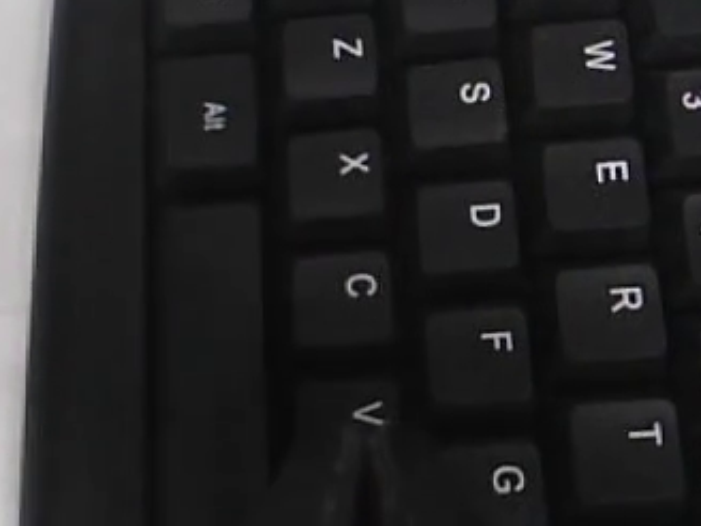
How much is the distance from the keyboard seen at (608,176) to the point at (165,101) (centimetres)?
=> Approximately 6.7 cm
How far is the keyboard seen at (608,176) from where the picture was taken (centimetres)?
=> Approximately 15.2 cm
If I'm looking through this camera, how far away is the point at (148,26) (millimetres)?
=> Approximately 167 mm
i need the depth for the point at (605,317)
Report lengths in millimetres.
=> Approximately 147 mm
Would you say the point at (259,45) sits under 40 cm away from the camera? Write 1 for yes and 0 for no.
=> 1
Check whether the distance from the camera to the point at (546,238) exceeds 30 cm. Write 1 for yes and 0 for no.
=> 0
